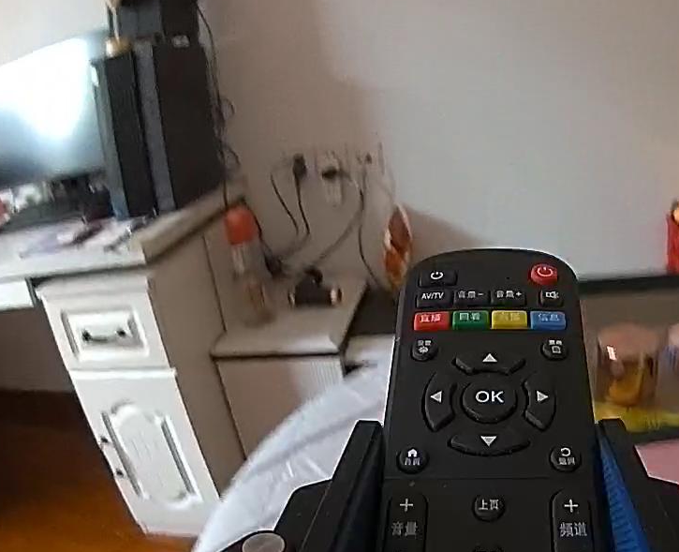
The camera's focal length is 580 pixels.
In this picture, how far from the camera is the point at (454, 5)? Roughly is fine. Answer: Around 1.2 m.
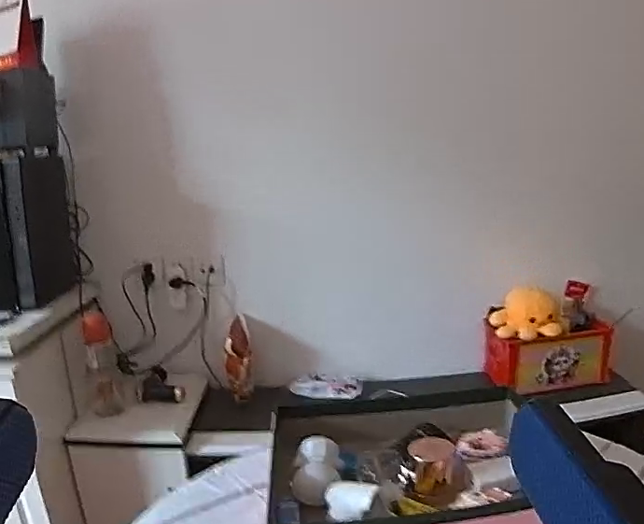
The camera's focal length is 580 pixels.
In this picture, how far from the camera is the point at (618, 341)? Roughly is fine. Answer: Around 1.6 m.
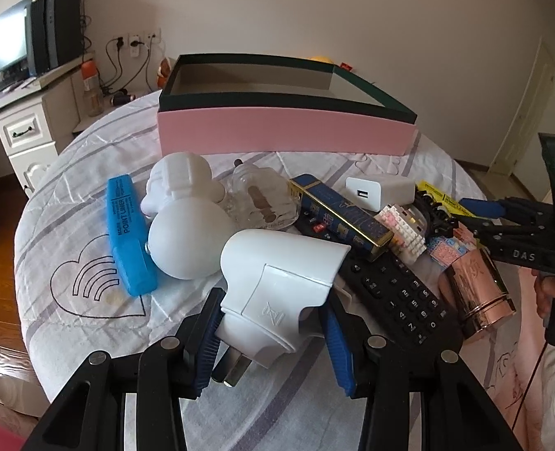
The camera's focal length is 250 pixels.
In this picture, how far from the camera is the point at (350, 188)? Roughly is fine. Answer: Around 0.2 m.
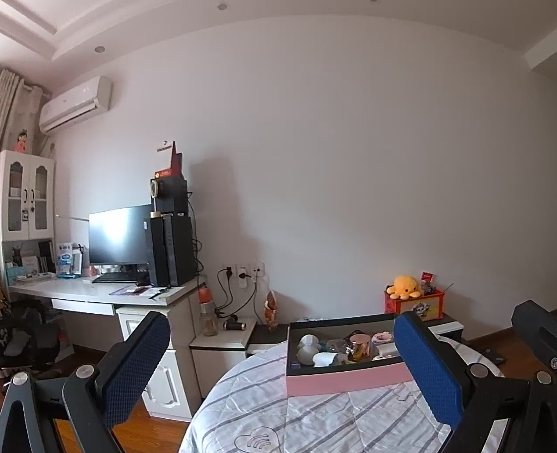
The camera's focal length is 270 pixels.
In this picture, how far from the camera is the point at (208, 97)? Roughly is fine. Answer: Around 1.6 m.
